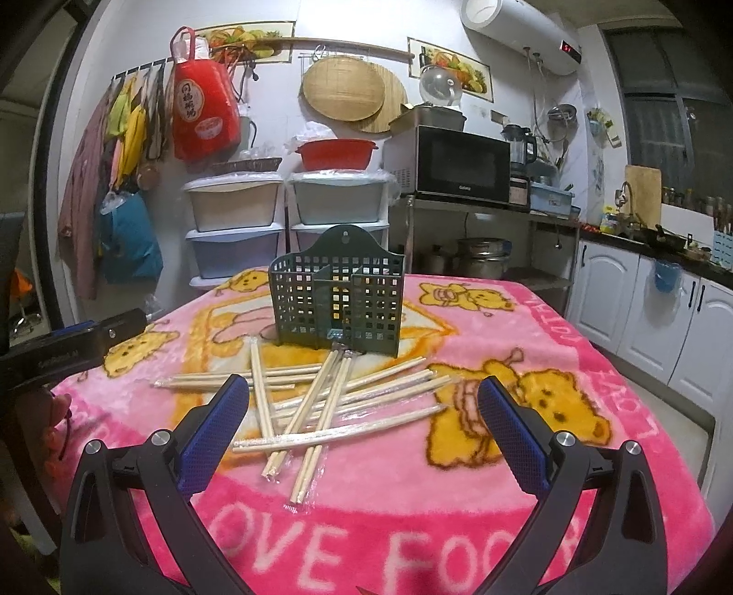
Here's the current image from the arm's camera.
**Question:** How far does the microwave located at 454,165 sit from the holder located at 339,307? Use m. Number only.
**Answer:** 0.817

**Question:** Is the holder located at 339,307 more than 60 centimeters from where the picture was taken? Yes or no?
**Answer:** no

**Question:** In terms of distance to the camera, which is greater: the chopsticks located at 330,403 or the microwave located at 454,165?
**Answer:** microwave

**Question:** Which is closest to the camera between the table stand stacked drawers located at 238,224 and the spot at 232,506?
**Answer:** spot at 232,506

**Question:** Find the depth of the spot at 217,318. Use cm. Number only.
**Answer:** 47.1

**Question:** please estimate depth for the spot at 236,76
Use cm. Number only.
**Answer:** 86.5

